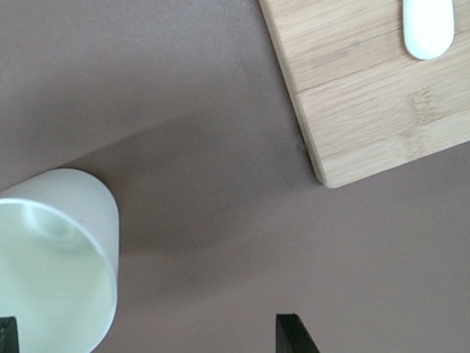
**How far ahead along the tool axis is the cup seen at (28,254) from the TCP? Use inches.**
3.0 in

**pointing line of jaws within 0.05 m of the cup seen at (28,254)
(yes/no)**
no

